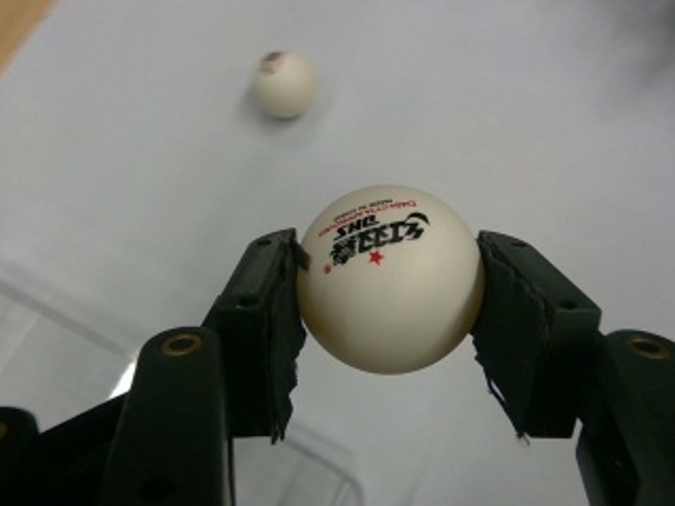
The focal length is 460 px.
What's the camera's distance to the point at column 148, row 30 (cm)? Around 31.9cm.
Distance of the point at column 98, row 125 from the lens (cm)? Around 30.3cm.
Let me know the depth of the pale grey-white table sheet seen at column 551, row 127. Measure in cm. Around 30.2cm.
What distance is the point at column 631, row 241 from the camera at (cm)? Around 28.5cm.
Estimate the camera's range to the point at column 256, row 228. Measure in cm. Around 28.7cm.
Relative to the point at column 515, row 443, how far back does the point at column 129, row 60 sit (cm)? Around 5.4cm.
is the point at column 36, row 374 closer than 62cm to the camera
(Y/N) Y.
